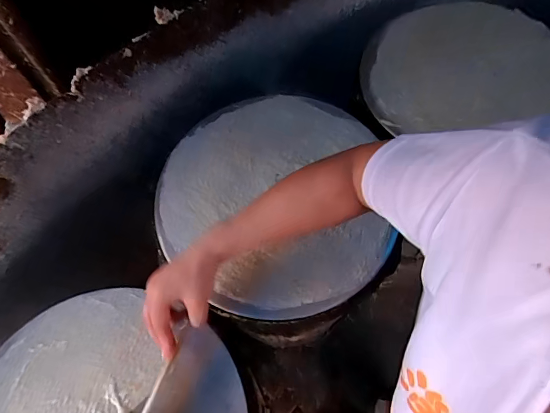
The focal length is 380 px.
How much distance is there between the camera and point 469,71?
2.174 feet

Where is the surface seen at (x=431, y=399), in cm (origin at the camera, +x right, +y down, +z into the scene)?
(12.0, 14.7, 28.7)

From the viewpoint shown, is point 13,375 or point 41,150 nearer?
point 13,375

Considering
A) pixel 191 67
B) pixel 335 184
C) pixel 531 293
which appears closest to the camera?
pixel 531 293

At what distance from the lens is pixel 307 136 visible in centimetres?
61.9

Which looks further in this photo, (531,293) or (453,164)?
(453,164)

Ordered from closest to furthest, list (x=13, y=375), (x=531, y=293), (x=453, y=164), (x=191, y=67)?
(x=531, y=293)
(x=453, y=164)
(x=13, y=375)
(x=191, y=67)

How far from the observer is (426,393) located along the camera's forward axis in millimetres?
292

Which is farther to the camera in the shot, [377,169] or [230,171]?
[230,171]

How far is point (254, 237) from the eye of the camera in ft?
1.411

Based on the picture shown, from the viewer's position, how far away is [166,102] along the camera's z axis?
0.708 metres

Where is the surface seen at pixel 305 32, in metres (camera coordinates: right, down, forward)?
(0.066, -0.378, 0.824)

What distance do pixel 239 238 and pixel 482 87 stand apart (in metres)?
0.508

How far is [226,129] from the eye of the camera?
0.643 meters

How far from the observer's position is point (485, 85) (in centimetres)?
64.5

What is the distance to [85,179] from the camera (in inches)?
27.28

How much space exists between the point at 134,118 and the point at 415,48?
0.530m

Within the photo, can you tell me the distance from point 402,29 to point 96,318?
28.83 inches

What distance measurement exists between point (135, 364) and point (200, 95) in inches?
19.81

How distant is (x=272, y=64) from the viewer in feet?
2.763

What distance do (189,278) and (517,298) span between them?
32.1cm

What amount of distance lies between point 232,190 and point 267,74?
0.381 metres

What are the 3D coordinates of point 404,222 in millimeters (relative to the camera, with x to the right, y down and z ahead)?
(108, 13, 316)
